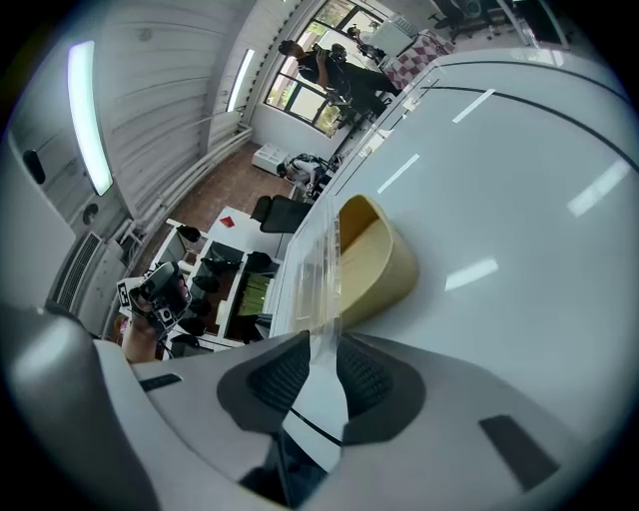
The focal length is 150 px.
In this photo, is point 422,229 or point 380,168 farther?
point 380,168

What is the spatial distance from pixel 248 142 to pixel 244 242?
12.339 feet

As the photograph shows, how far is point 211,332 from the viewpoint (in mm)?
1139

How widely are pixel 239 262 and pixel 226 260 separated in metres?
0.138

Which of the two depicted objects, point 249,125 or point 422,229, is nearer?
point 422,229

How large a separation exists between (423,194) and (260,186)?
3.469m

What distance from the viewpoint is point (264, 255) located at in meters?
1.609

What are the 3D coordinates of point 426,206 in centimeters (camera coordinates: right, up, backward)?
(9.9, 4.8, -12.2)

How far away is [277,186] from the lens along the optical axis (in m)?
3.184

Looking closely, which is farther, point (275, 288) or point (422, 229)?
point (275, 288)

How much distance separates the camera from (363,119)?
290.6 cm

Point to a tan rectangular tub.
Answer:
[385,264]

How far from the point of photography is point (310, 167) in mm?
2085

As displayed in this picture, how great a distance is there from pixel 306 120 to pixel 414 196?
194.42 inches

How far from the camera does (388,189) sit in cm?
18.1

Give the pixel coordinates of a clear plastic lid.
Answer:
(320, 262)

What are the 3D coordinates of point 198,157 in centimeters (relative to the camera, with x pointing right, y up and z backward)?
(-252.5, 202.2, -221.1)

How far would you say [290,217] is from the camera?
1.547 metres

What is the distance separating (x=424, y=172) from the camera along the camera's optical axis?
13.3cm
